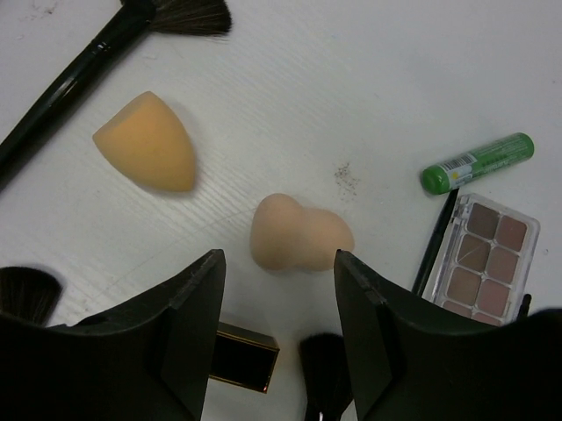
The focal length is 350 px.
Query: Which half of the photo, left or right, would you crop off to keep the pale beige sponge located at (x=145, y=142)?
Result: right
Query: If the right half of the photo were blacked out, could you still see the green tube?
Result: no
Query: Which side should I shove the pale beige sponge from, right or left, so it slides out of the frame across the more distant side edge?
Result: left
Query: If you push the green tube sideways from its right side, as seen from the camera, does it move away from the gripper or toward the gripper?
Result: toward the gripper
